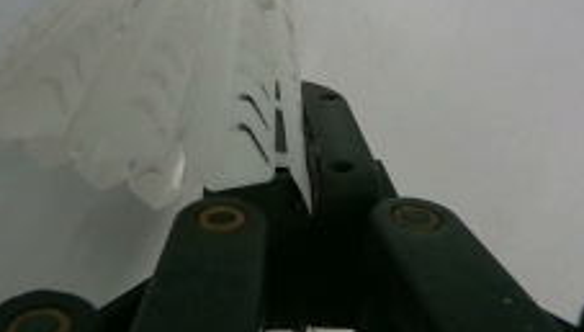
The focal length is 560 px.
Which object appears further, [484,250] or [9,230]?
[9,230]

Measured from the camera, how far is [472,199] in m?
0.167

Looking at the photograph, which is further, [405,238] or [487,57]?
[487,57]

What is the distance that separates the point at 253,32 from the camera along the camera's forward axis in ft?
0.294

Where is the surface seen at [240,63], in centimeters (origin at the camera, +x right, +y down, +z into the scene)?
(-0.8, -1.7, 8.9)

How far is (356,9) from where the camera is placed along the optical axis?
0.501 feet

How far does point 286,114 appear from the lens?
0.310 feet

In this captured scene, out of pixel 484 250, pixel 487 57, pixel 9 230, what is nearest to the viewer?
pixel 484 250

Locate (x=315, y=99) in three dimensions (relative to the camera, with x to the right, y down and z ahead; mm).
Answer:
(5, -14, 117)

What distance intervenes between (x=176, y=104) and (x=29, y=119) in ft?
0.080

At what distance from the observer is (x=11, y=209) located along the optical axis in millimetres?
140

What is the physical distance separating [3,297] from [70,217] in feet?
0.089

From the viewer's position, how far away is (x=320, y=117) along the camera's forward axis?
0.106m

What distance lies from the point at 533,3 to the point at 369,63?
0.052 metres

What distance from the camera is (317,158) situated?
0.092 m

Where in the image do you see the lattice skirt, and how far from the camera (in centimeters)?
(155, 73), 8.6 centimeters

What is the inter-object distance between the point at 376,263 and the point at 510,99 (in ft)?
0.355

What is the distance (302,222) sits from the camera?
3.32 inches
